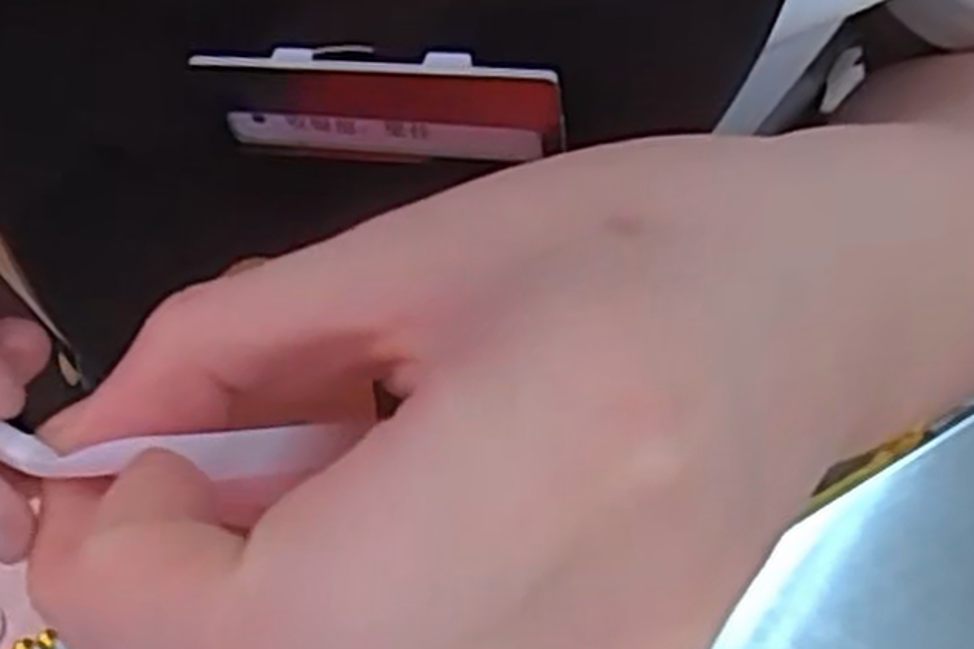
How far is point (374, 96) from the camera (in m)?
0.206
